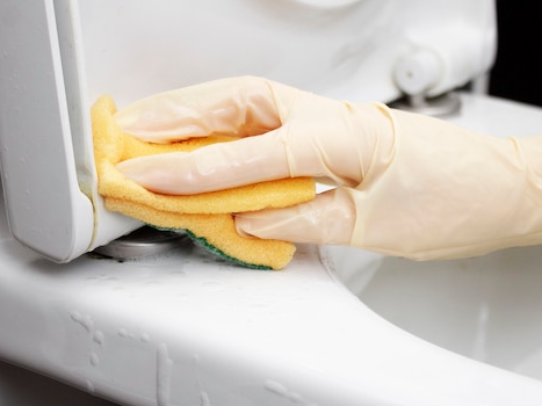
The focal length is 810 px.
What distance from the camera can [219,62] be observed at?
2.22 feet

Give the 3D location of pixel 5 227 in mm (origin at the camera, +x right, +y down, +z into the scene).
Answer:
(-194, 18, 593)

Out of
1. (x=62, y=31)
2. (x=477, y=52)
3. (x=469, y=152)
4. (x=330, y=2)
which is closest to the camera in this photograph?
(x=62, y=31)

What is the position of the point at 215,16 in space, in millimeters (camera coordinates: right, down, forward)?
(-45, -151, 655)

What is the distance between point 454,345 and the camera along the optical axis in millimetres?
762

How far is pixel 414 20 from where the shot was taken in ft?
3.05

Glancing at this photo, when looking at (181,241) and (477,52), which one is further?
(477,52)

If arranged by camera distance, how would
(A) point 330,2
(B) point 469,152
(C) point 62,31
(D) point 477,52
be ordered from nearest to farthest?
(C) point 62,31
(B) point 469,152
(A) point 330,2
(D) point 477,52

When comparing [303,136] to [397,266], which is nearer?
[303,136]

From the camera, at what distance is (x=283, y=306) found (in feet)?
1.73

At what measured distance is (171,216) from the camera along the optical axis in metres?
0.54

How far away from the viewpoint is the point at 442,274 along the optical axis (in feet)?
2.56

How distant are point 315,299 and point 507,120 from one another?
1.52 ft

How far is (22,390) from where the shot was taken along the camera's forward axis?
67 cm

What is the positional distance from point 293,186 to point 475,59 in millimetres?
486

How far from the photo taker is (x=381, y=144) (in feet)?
1.83

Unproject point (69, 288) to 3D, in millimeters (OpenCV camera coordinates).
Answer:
(-135, 57, 543)

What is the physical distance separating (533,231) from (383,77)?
1.09 feet

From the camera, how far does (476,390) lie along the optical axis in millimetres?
455

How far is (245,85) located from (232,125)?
0.03m

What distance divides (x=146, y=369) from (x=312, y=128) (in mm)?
192

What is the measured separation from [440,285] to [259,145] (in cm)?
32

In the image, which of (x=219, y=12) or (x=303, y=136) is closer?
(x=303, y=136)
